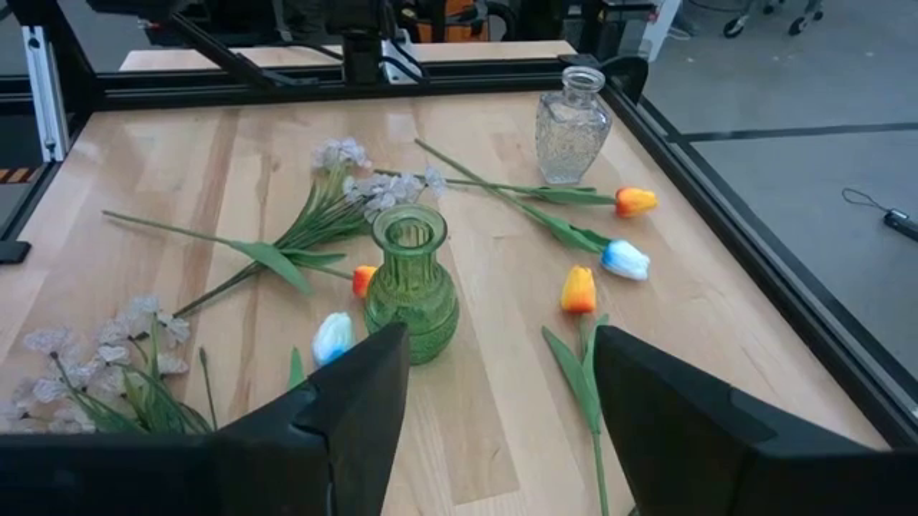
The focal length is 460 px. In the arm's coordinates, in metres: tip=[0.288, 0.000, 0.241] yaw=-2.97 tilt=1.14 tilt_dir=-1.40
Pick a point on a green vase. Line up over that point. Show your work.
Green vase: at (412, 300)
Where the gripper would land: below the image
Offset right in the image ≈ -0.044 m
Offset up in the image ≈ 0.148 m
Image right, in the arm's axes = (cos(yaw), sin(yaw)) = (cos(-2.97), sin(-2.97)) = (-0.985, -0.171)
Image up, in the arm's axes = (-sin(yaw), cos(yaw)) = (0.171, -0.985)
Move = offset right × image right + offset up × image up = -0.044 × (-0.985, -0.171) + 0.148 × (0.171, -0.985) = (0.069, -0.138) m
New position = tip + move = (0.288, 0.000) + (0.069, -0.138) = (0.357, -0.138) m
Length of the move = √(0.069² + (-0.138)²) = 0.154 m
Lined up before moving (within 0.02 m)? 0.154 ≥ 0.02, so no
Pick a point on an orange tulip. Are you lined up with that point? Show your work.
Orange tulip: at (578, 295)
Where the gripper would land: below the image
Offset right in the image ≈ 0.094 m
Offset up in the image ≈ 0.204 m
Image right, in the arm's axes = (cos(yaw), sin(yaw)) = (cos(-2.97), sin(-2.97)) = (-0.985, -0.171)
Image up, in the arm's axes = (-sin(yaw), cos(yaw)) = (0.171, -0.985)
Move = offset right × image right + offset up × image up = 0.094 × (-0.985, -0.171) + 0.204 × (0.171, -0.985) = (-0.058, -0.217) m
New position = tip + move = (0.288, 0.000) + (-0.058, -0.217) = (0.230, -0.217) m
Length of the move = √((-0.058)² + (-0.217)²) = 0.225 m
Lined up (within 0.02 m)? 0.225 ≥ 0.02, so no
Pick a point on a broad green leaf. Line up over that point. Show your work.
Broad green leaf: at (297, 359)
Where the gripper would land: below the image
Offset right in the image ≈ -0.144 m
Offset up in the image ≈ 0.144 m
Image right, in the arm's axes = (cos(yaw), sin(yaw)) = (cos(-2.97), sin(-2.97)) = (-0.985, -0.171)
Image up, in the arm's axes = (-sin(yaw), cos(yaw)) = (0.171, -0.985)
Move = offset right × image right + offset up × image up = -0.144 × (-0.985, -0.171) + 0.144 × (0.171, -0.985) = (0.166, -0.117) m
New position = tip + move = (0.288, 0.000) + (0.166, -0.117) = (0.454, -0.117) m
Length of the move = √(0.166² + (-0.117)²) = 0.203 m
Lined up before moving (within 0.02 m)? 0.203 ≥ 0.02, so no
